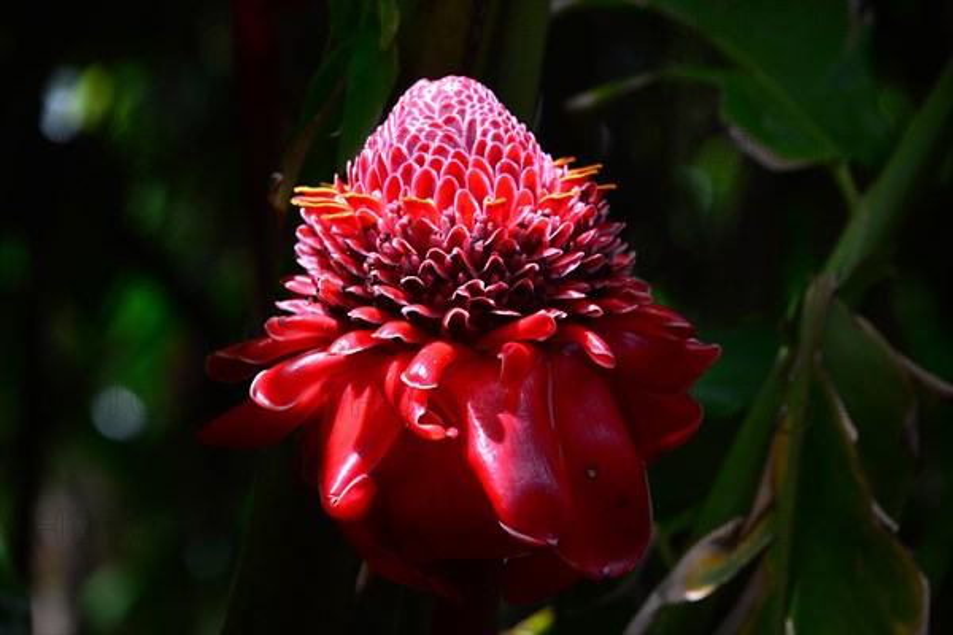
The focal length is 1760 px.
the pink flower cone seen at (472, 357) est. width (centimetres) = 13.5
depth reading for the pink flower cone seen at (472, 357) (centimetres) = 47.0
